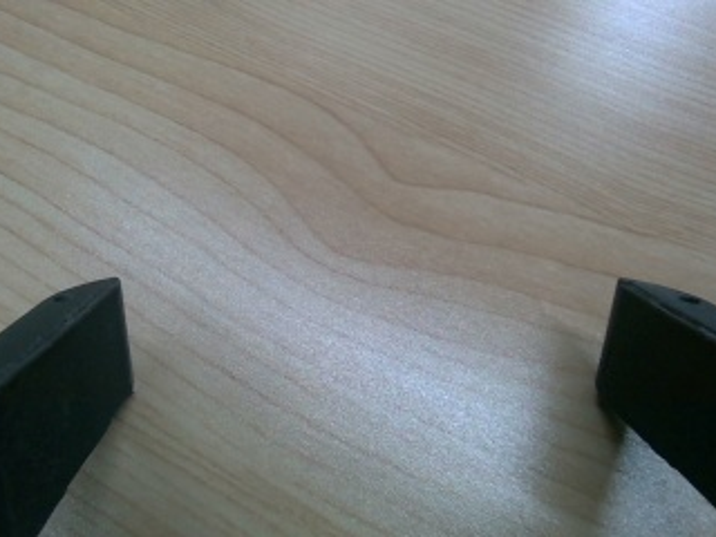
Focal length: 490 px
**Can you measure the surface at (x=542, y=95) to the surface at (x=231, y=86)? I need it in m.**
0.085 m.

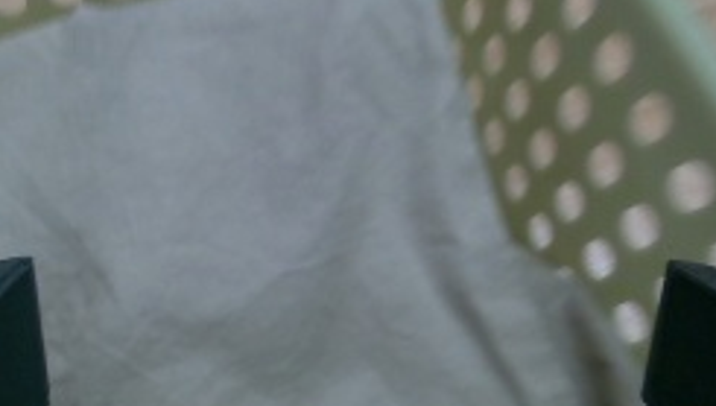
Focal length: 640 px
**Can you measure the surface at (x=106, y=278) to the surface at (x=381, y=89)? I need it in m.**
0.094 m.

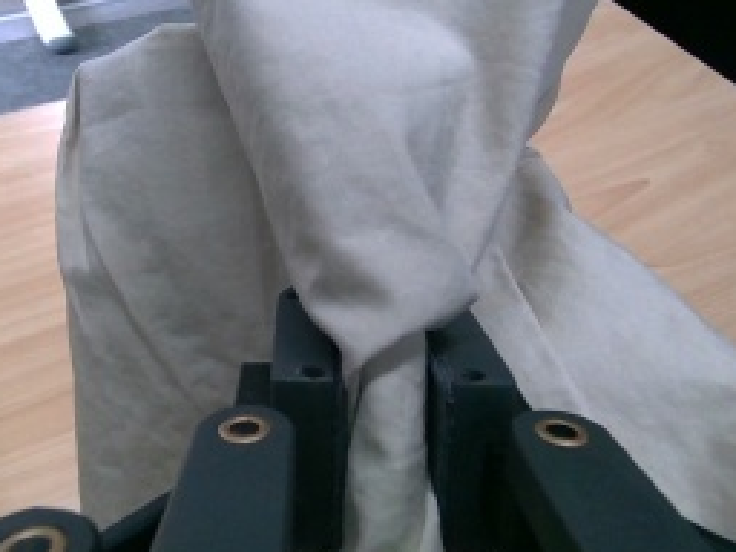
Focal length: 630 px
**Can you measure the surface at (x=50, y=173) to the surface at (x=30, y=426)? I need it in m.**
0.157 m.

